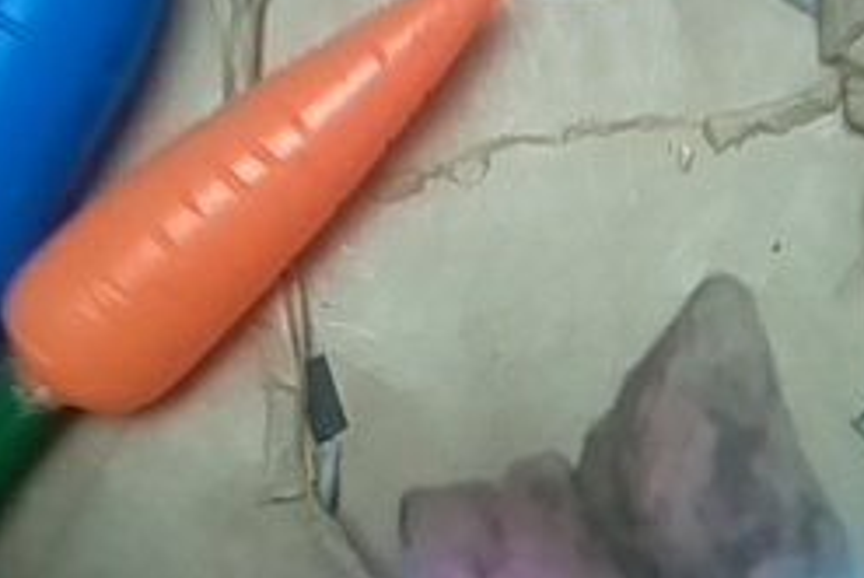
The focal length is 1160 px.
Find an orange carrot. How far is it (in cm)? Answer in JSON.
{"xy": [187, 243], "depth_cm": 17.4}
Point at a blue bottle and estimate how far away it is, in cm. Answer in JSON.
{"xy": [1, 85], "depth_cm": 16.7}
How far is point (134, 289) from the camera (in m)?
0.17
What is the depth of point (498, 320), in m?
0.21
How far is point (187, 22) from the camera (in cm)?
19.9
